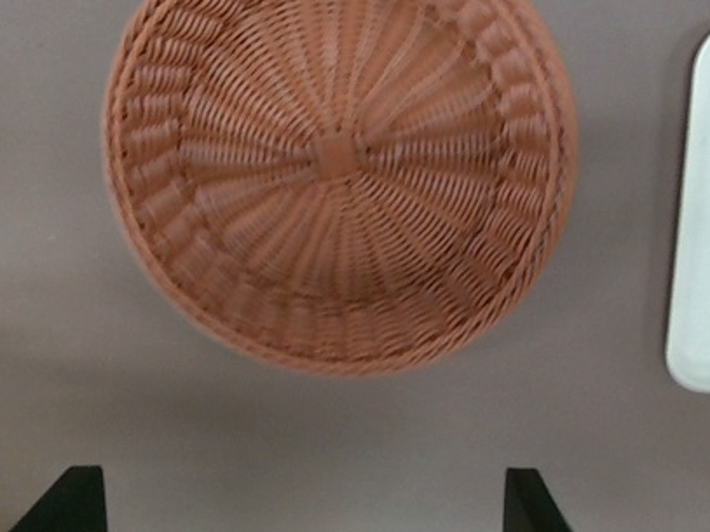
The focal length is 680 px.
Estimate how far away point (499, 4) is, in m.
0.373
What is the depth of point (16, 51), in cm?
46.0
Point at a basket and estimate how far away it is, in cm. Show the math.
Pixel: (342, 124)
Edges: (105, 140), (574, 140)
Span in the image = 574 - 105 = 469 px
Physical span ≈ 28.4 cm
Distance from the camera = focal length · physical span / span in the image = 680 · 28.4 / 469 = 41.2 cm
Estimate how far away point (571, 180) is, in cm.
40.4
